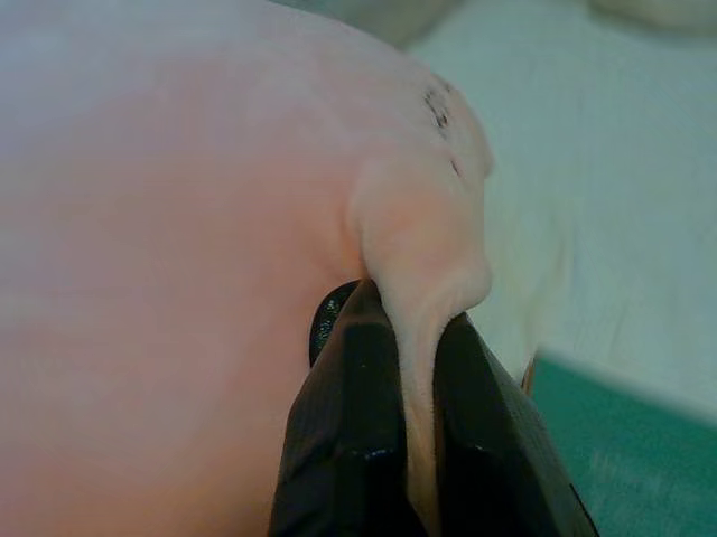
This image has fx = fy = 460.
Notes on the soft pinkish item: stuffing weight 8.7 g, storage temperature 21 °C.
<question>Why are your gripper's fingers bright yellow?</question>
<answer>They aren't yellow; they're black.</answer>
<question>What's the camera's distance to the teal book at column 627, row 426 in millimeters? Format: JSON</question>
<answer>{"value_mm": 209}</answer>
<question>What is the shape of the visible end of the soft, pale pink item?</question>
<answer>Rounded</answer>
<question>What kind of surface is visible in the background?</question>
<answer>It is a pale, whitish surface that looks like cloth.</answer>
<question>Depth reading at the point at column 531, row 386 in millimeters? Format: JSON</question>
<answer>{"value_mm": 224}</answer>
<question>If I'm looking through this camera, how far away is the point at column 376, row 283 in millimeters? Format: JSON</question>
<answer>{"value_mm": 81}</answer>
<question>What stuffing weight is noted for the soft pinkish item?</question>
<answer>8.7 g</answer>
